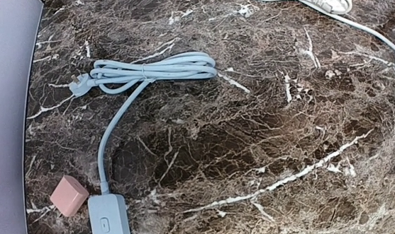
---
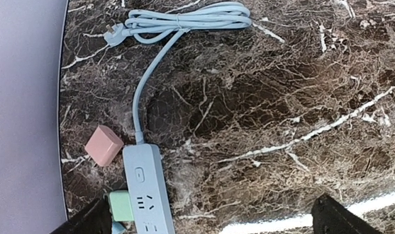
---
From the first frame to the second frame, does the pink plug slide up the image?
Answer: yes
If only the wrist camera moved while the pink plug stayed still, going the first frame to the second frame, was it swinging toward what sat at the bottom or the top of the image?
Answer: the bottom
